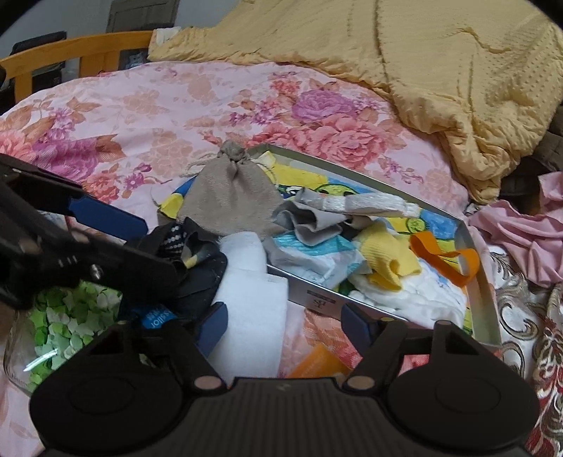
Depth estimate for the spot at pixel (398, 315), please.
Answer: 17.9 centimetres
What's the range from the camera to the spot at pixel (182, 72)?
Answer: 45.7 centimetres
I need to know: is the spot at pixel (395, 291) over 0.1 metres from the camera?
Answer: Yes
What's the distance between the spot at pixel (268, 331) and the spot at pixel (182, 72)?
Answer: 57.4 centimetres
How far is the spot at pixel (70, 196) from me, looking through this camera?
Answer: 12.4 centimetres
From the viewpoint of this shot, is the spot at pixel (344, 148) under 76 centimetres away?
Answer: Yes
